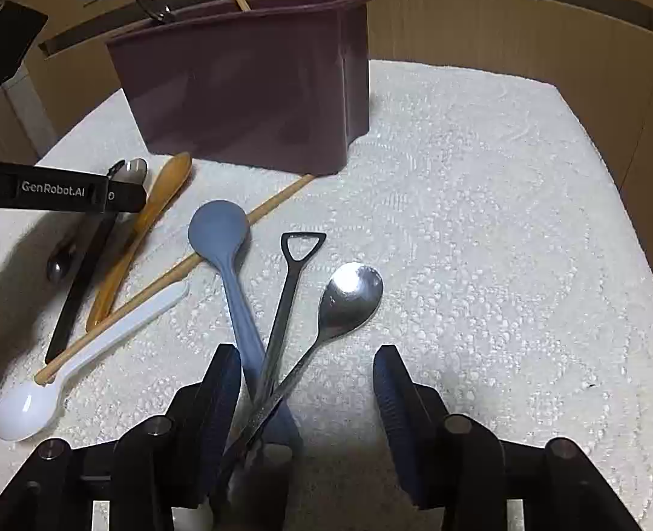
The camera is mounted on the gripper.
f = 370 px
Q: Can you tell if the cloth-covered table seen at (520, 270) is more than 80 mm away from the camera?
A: Yes.
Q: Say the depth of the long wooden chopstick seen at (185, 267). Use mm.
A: 185 mm.
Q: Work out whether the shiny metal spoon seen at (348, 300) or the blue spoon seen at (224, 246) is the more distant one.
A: The blue spoon.
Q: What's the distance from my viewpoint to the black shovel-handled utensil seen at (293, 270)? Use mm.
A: 178 mm.
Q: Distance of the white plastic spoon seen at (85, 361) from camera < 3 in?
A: No.
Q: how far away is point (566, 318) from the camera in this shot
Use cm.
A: 14.5 cm.
